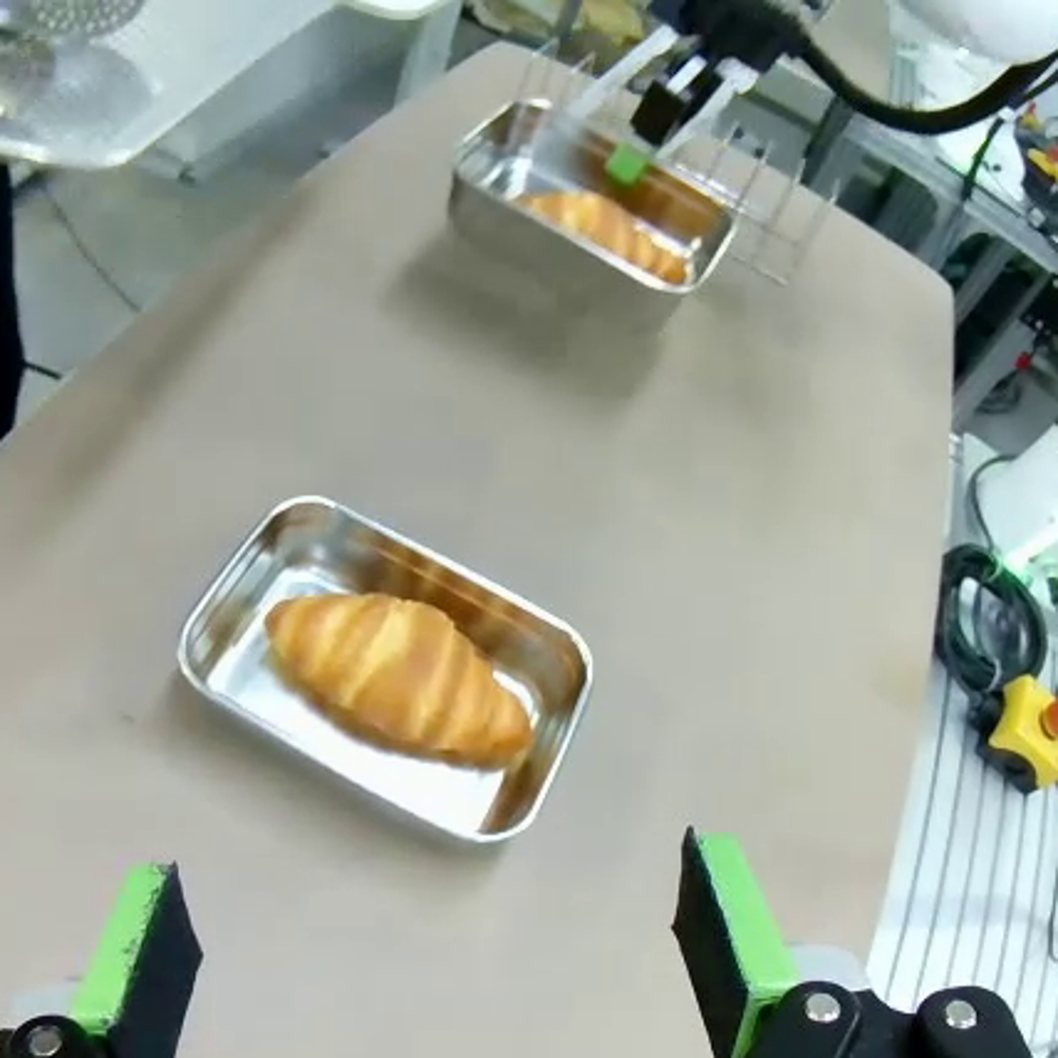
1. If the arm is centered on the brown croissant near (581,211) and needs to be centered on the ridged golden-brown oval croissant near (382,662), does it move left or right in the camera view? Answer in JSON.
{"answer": "left"}
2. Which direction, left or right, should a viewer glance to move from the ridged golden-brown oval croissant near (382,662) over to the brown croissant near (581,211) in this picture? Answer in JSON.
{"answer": "right"}
